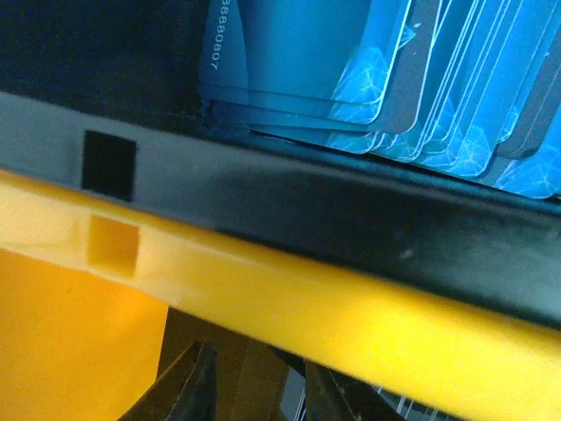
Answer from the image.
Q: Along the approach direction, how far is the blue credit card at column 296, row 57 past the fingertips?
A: 2.4 cm
